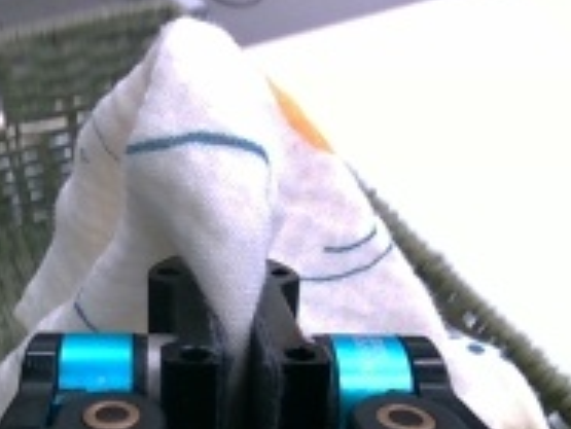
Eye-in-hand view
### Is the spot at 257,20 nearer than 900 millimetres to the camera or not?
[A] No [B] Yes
[A]

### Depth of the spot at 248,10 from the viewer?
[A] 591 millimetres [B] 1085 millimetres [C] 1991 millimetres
[C]

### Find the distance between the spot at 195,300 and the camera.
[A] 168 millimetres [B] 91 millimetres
[B]

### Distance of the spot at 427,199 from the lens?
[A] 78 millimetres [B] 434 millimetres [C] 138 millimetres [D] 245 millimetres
[B]

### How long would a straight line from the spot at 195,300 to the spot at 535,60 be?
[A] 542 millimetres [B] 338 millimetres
[A]

